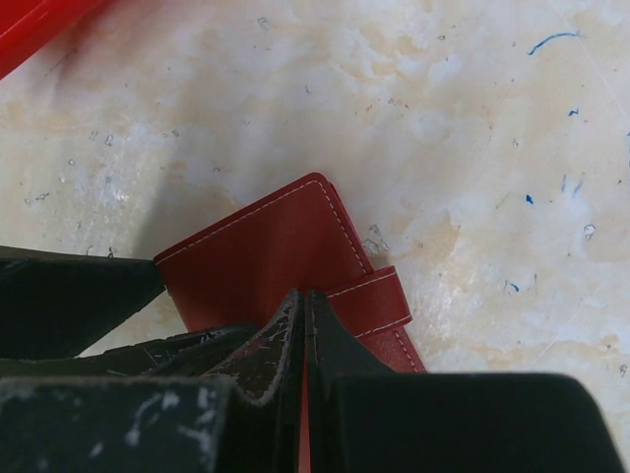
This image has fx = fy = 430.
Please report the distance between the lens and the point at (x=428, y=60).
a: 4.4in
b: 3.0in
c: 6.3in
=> c
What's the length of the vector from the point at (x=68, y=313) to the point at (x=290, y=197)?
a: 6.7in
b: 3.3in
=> b
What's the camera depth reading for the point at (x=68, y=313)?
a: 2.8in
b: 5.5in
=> b
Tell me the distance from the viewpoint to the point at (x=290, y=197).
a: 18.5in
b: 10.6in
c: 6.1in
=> c
